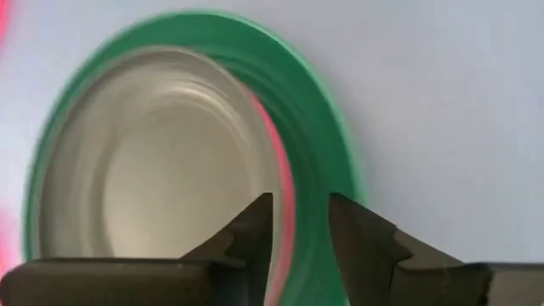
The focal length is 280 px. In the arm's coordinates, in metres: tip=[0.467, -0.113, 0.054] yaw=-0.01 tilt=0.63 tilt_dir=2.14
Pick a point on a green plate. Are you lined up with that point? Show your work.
Green plate: pixel (219, 34)
Spot straight below the gripper: (318, 203)
Gap right in the image ~ -0.053 m
Gap up in the image ~ 0.098 m
Image right, in the arm's axes = (cos(yaw), sin(yaw)) = (cos(-0.01), sin(-0.01)) = (1.000, -0.010)
Image up, in the arm's axes = (-sin(yaw), cos(yaw)) = (0.010, 1.000)
Move = gap right * image right + gap up * image up = -0.053 * (1.000, -0.010) + 0.098 * (0.010, 1.000) = (-0.052, 0.099) m
Goal = tip + move = (0.467, -0.113) + (-0.052, 0.099) = (0.415, -0.014) m
Distance to move = sqrt((-0.052)**2 + 0.099**2) = 0.112 m
Lined up (within 0.02 m)? 0.112 >= 0.02, so no
